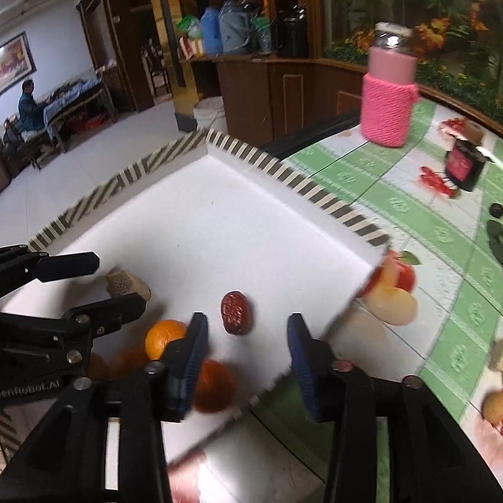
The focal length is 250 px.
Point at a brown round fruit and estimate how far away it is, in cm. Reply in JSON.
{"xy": [235, 306], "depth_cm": 15.6}
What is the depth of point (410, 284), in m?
0.17
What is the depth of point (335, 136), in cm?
31.9
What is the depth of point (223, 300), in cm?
16.1
